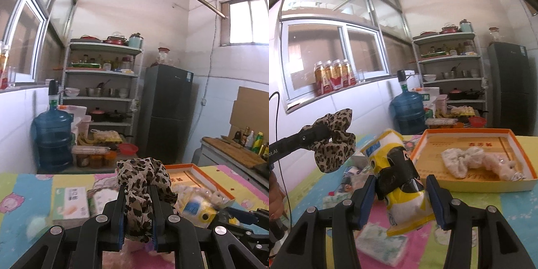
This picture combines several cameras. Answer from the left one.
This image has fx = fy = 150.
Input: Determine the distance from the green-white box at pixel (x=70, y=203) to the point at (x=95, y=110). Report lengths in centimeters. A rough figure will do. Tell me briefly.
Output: Going straight from the green-white box at pixel (x=70, y=203) to the point at (x=95, y=110) covers 198cm.
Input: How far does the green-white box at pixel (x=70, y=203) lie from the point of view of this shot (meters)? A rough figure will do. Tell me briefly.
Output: The green-white box at pixel (x=70, y=203) sits 0.23m from the camera.
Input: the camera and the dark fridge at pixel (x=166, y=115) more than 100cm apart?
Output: Yes.
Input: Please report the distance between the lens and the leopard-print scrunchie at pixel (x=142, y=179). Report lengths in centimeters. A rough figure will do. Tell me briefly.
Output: The distance from the camera to the leopard-print scrunchie at pixel (x=142, y=179) is 12cm.
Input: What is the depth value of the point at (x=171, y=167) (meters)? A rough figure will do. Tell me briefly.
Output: Measured from the camera, the point at (x=171, y=167) is 0.50m away.
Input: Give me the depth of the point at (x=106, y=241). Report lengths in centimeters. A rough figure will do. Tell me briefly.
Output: Relative to the camera, the point at (x=106, y=241) sits at a depth of 6cm.
